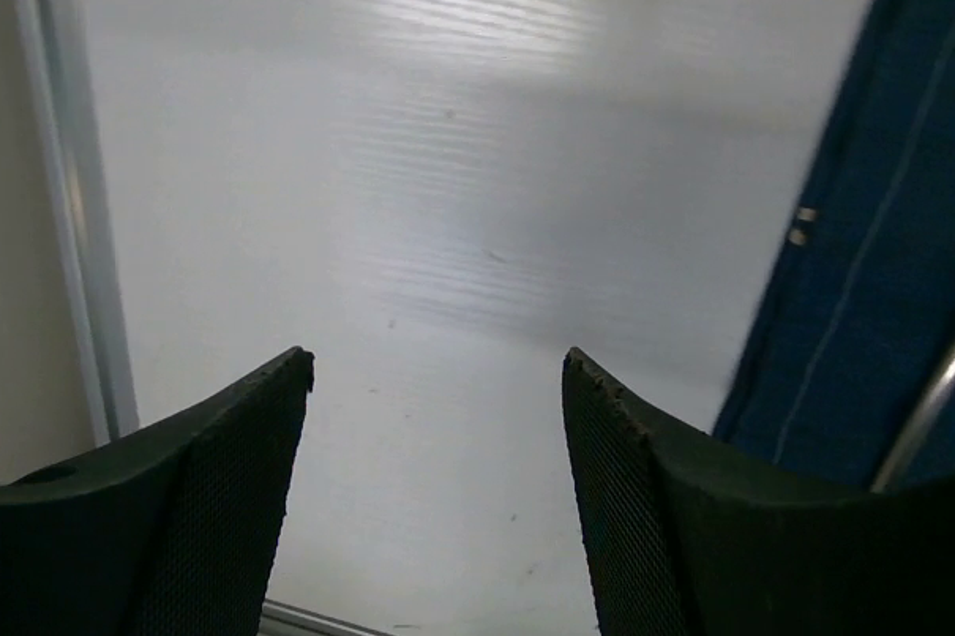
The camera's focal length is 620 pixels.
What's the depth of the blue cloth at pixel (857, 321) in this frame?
218 mm

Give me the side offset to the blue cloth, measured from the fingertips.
148 mm right

